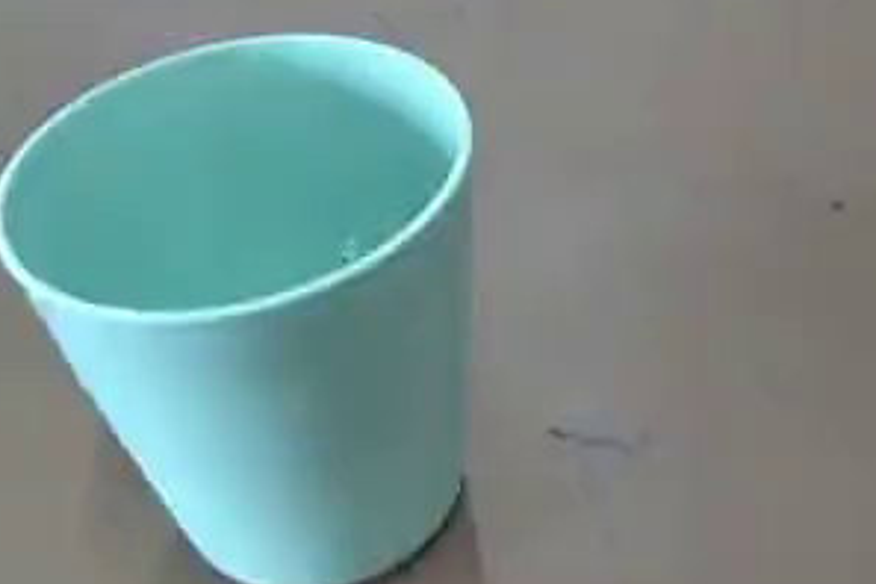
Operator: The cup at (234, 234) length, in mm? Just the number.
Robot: 98
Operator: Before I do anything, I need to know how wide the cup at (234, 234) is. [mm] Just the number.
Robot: 66
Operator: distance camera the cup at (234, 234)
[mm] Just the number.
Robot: 222
